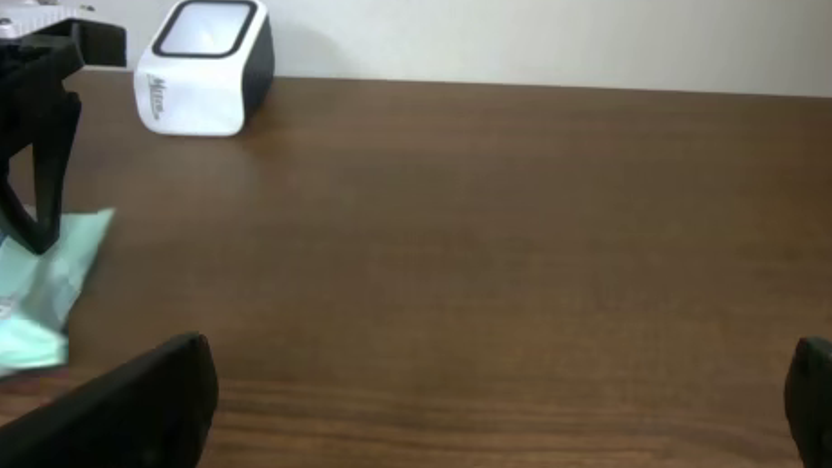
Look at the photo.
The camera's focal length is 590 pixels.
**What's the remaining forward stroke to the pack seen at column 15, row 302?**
15.0 centimetres

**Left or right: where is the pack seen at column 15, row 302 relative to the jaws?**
Left

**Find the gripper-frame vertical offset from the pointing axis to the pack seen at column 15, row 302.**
11.1 centimetres down

